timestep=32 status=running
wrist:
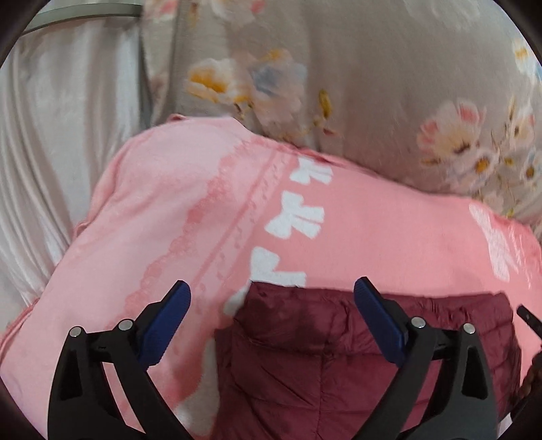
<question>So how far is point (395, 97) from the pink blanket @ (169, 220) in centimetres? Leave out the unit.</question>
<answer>49</answer>
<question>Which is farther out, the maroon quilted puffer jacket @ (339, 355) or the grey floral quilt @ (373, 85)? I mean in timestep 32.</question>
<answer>grey floral quilt</answer>
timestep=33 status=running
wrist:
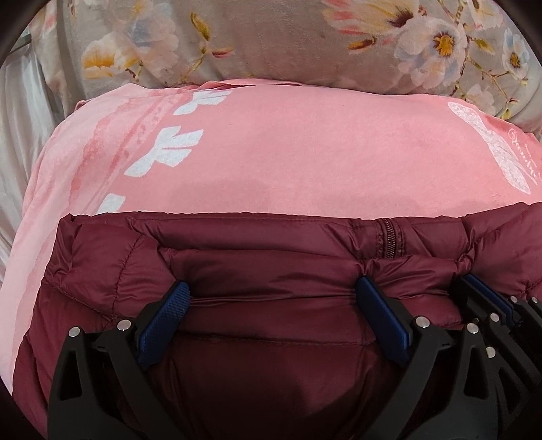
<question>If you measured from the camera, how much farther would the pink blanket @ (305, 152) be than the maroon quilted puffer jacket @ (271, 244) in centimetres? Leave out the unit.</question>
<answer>11</answer>
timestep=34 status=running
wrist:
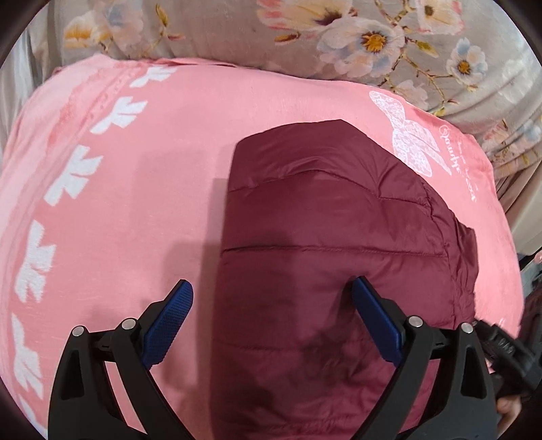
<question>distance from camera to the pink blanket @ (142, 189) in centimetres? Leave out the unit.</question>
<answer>22</answer>
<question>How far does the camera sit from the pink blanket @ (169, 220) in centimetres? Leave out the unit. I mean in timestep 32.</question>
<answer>33</answer>
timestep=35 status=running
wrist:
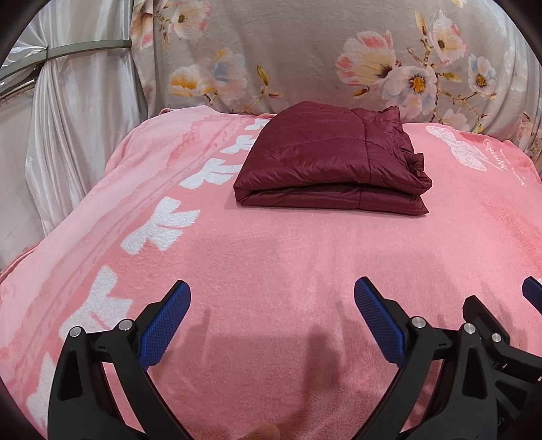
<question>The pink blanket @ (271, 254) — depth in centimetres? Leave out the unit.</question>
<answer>20</answer>
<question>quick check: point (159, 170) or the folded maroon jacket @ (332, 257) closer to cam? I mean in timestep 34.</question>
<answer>folded maroon jacket @ (332, 257)</answer>
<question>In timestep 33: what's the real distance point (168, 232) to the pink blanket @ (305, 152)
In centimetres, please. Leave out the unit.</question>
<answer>16</answer>
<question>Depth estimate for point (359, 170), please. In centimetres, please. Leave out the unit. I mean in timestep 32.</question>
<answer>50</answer>
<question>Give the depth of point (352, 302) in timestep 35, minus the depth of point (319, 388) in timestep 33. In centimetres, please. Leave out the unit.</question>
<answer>8</answer>
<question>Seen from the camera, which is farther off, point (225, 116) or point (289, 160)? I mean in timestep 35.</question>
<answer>point (225, 116)</answer>
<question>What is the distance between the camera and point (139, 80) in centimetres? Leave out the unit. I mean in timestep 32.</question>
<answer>33</answer>
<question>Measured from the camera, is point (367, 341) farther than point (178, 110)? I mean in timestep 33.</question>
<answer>No.</answer>
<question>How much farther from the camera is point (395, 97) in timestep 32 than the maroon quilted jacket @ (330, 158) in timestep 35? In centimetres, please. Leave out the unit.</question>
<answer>10</answer>
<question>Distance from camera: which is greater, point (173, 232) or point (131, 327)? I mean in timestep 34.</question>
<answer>point (173, 232)</answer>
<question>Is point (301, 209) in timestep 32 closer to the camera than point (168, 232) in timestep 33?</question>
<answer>No.</answer>
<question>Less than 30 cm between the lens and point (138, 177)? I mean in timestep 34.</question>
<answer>Yes.</answer>
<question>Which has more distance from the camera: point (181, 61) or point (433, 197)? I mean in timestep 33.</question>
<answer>point (181, 61)</answer>
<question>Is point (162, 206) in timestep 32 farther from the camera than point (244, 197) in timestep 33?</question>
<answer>Yes.</answer>
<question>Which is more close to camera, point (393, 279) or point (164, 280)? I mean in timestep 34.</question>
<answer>point (393, 279)</answer>
